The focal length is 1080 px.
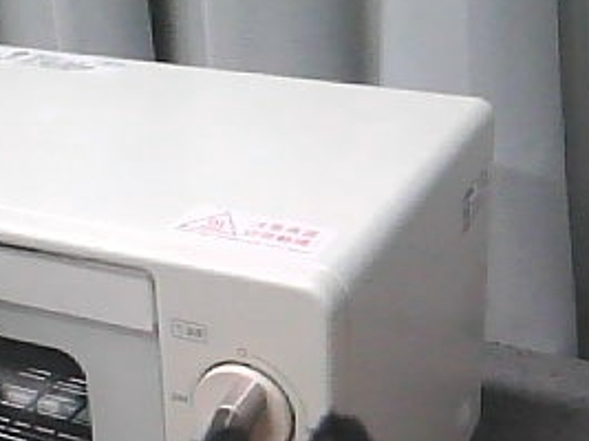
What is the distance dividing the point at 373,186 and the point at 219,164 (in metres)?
0.064

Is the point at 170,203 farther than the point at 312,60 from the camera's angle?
No

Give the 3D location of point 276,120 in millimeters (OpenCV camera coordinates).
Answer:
(-8, -44, 471)

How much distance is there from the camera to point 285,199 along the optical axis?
38.9 cm

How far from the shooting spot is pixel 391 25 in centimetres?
66.2

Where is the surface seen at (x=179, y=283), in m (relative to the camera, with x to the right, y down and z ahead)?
(-0.037, 0.020, 0.348)

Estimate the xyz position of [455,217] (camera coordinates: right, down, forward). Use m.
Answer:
(0.067, -0.001, 0.449)

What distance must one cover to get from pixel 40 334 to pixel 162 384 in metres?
0.050

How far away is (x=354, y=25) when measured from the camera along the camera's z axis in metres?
0.708

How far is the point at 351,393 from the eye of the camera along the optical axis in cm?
35.7

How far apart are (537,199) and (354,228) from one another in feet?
1.032

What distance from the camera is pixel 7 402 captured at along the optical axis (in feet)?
1.367

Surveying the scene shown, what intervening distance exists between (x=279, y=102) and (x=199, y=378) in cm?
17.4

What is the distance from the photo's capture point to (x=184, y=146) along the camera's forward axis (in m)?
0.442

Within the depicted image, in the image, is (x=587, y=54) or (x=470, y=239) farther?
(x=587, y=54)

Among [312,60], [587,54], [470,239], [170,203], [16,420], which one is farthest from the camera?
[312,60]

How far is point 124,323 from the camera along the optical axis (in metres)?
0.366

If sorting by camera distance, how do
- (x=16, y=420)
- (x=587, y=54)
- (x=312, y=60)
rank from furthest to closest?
(x=312, y=60)
(x=587, y=54)
(x=16, y=420)

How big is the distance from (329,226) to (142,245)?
0.207 ft

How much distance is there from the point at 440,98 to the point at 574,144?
207 millimetres

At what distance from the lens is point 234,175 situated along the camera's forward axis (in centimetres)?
41.3

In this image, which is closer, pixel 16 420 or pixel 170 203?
pixel 170 203

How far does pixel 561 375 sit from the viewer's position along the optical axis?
653mm
